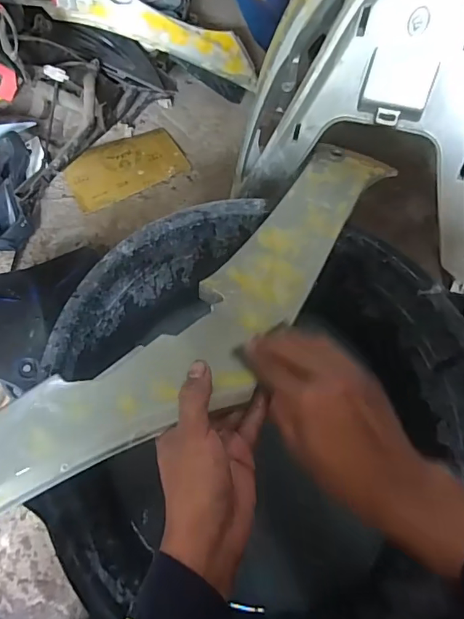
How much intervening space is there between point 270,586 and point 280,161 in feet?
1.718

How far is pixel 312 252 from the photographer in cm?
51.6

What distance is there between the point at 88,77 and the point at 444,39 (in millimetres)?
530

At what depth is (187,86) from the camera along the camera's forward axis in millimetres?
983

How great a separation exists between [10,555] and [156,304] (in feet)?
1.171

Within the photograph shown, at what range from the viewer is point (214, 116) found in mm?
961

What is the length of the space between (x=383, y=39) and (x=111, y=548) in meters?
0.617

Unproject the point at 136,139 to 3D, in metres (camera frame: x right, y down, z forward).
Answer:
(-0.190, -0.343, 0.900)

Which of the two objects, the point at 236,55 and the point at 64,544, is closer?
the point at 64,544

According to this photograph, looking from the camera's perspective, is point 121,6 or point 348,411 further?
point 121,6

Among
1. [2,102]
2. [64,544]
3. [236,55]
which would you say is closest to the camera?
[64,544]

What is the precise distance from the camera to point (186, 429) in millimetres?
353

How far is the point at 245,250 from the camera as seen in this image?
0.518 m

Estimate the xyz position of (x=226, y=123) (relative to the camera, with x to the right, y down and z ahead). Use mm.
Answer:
(-11, -388, 946)

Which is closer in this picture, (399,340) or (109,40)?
(399,340)

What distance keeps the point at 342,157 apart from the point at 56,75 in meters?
0.432

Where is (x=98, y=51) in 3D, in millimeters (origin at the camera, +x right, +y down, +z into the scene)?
(-243, -475, 785)

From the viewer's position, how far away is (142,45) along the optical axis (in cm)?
83.2

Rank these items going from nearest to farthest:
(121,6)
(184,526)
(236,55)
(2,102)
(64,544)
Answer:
1. (184,526)
2. (64,544)
3. (2,102)
4. (121,6)
5. (236,55)

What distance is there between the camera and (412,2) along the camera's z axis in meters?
0.497

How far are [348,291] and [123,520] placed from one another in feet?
1.208

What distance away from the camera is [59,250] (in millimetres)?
809

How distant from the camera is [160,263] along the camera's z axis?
62.2 centimetres
